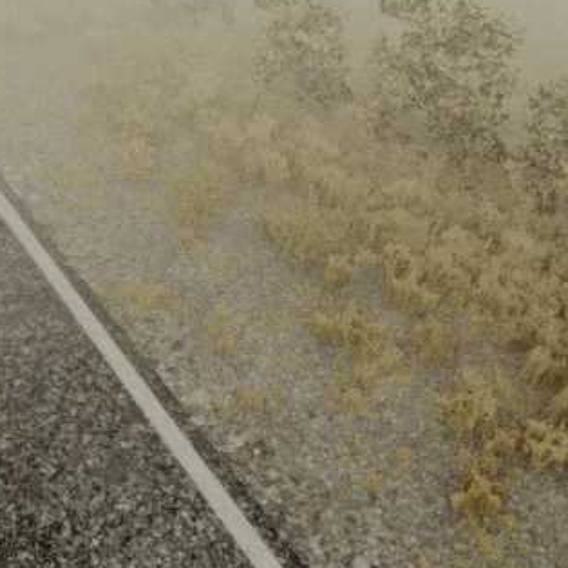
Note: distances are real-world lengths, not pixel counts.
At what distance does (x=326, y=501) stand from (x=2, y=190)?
231 inches

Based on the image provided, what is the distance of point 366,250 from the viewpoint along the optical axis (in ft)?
24.3

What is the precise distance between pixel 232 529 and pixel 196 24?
39.1 ft

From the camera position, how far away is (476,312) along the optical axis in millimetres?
7109

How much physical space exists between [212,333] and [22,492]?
234cm

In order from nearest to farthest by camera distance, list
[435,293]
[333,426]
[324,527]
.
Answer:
[324,527]
[333,426]
[435,293]

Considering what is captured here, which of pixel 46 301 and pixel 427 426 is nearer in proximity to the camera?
pixel 427 426

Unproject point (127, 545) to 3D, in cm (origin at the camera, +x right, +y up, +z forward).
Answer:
(-111, -190, 447)

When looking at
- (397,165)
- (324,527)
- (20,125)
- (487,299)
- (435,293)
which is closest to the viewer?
(324,527)

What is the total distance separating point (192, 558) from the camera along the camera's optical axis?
443cm

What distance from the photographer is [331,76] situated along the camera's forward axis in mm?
10583

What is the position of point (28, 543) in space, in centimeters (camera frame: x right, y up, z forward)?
(-178, -184, 444)

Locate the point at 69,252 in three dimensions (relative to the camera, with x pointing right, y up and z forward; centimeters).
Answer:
(-250, 39, 728)

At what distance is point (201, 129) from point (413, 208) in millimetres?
3786

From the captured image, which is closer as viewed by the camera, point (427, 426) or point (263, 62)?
point (427, 426)

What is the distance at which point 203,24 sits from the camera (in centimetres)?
1347

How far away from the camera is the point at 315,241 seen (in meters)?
7.28

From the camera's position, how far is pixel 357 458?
210 inches

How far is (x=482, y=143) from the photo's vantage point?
8.99 meters

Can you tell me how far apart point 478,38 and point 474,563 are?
26.0 feet

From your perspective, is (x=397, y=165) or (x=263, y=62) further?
(x=263, y=62)

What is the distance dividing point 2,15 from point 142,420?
409 inches

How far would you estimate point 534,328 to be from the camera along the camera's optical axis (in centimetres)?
671
